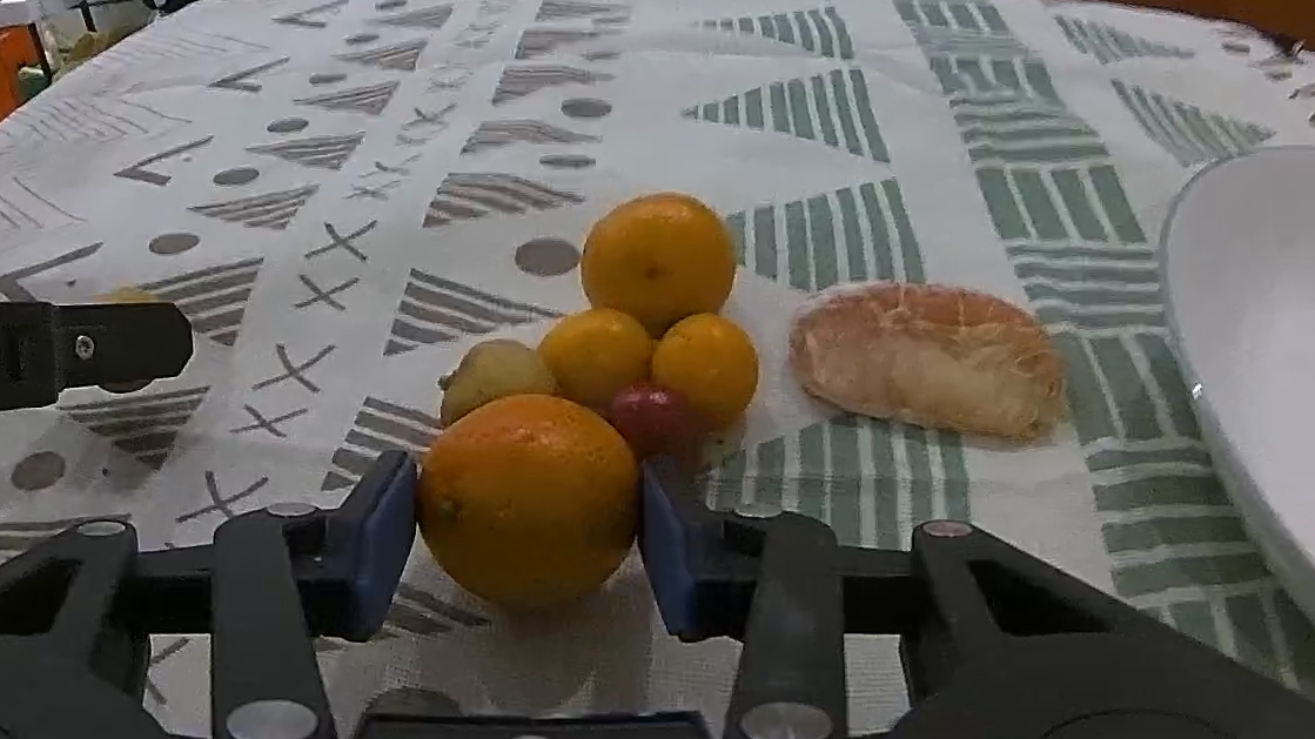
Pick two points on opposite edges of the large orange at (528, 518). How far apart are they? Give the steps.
Physical size ≈ 3.4 cm
Edge pixels: (528, 395), (528, 610)
Size in pixels = 610 − 395 = 215 px
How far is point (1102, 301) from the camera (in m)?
0.209
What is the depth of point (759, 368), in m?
0.192
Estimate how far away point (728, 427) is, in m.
0.192
